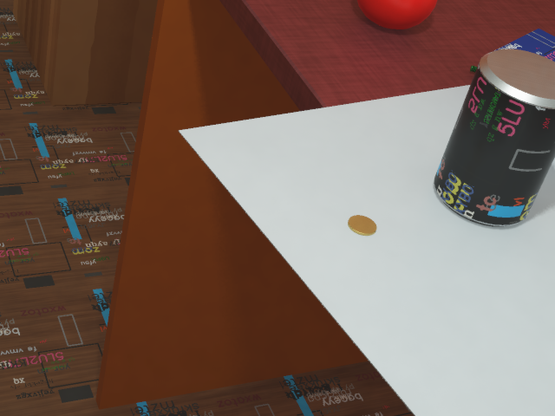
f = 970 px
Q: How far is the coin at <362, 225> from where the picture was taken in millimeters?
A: 670
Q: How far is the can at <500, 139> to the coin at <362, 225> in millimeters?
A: 111
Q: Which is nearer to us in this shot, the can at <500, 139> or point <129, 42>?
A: can at <500, 139>
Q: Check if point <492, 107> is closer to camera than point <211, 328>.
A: yep
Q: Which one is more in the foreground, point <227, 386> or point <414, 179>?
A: point <414, 179>
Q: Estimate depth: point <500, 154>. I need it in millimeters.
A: 667
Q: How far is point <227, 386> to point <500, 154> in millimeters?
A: 999
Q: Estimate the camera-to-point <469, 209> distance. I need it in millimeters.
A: 698
